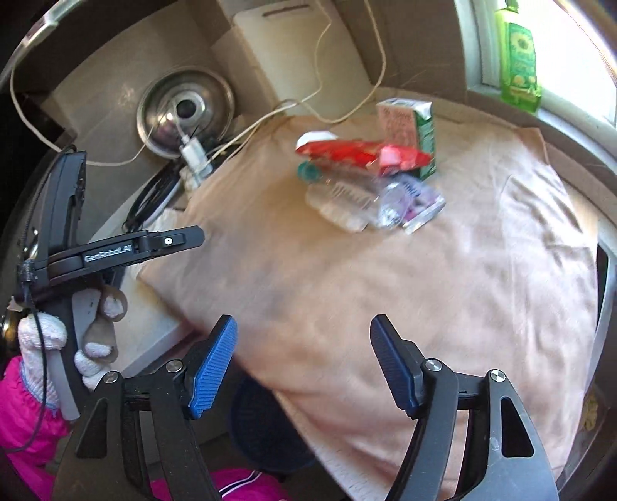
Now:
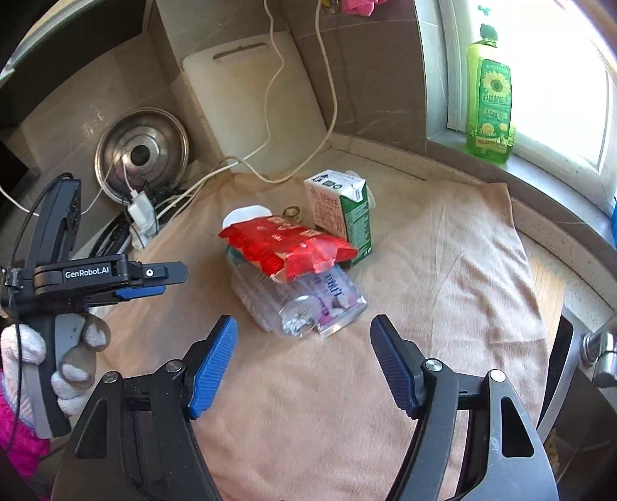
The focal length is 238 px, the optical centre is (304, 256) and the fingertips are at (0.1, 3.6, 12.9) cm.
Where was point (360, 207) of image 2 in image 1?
[428, 124]
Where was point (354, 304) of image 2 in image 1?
[434, 202]
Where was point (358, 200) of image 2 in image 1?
[426, 118]
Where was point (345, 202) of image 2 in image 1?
[417, 117]
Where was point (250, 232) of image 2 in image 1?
[331, 143]
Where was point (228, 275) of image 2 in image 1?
[302, 193]
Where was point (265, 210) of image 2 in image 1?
[333, 136]
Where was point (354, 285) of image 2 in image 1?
[430, 188]
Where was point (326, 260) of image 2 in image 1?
[408, 160]
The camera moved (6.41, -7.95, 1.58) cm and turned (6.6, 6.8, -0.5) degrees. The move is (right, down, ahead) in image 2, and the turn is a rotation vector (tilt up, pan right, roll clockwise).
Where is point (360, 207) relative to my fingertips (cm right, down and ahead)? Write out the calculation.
Match in image 1: (428, 124)
Lens distortion: too large to triangulate
Depth by eye: about 24.7 cm
Right of the camera = (x - centre x) * depth / focal length = (360 - 304) * 24.7 / 238 = 5.8 cm
Down from the camera = (y - centre y) * depth / focal length = (207 - 256) * 24.7 / 238 = -5.1 cm
From the fingertips = (right, down, depth) - fingertips = (5.8, -5.1, 24.7) - (0.1, 3.6, 12.9) = (5.7, -8.7, 11.8) cm
Between the fingers? no
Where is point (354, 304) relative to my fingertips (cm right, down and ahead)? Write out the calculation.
Match in image 1: (434, 202)
Lens distortion: too large to triangulate
Depth by eye: about 23.7 cm
Right of the camera: about 5.1 cm
Down from the camera: about 5.0 cm
From the fingertips = (right, down, depth) - fingertips = (5.1, 5.0, 23.7) - (0.1, 3.6, 12.9) = (5.0, 1.4, 10.8) cm
Between the fingers? no
